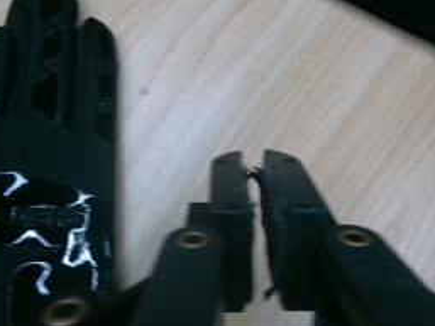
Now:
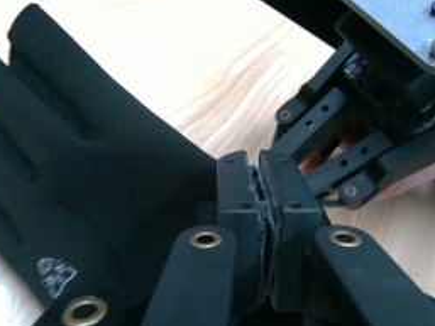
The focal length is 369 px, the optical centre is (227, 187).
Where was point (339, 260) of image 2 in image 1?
on the gripper
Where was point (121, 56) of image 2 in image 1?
out of view
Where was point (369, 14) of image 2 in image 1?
out of view
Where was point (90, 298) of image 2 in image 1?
on the gripper
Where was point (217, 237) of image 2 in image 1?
on the gripper
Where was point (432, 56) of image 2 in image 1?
out of view
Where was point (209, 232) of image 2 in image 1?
on the gripper
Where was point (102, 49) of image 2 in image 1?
out of view
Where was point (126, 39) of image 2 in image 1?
out of view
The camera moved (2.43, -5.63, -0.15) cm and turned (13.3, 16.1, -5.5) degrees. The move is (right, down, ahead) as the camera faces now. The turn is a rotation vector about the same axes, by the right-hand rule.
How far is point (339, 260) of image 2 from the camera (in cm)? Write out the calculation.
Match in image 1: it moves with the camera, so can't triangulate
Depth ≈ 6.8 cm
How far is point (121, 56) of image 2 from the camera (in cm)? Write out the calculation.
Match in image 1: out of view, so can't triangulate
Depth ≈ 25.9 cm
